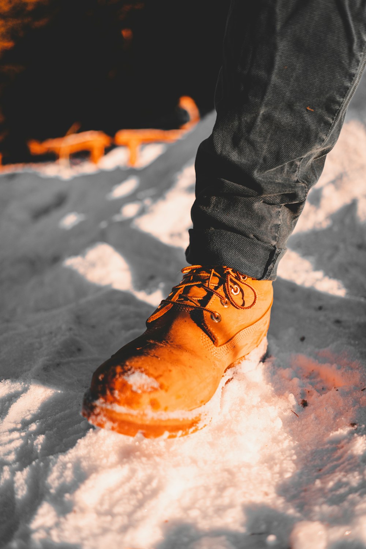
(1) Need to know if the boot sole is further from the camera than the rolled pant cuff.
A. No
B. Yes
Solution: A
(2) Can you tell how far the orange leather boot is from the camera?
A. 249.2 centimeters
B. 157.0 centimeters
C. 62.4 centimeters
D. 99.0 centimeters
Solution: C
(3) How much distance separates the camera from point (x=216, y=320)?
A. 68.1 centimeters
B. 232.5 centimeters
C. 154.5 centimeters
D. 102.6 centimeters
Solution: A
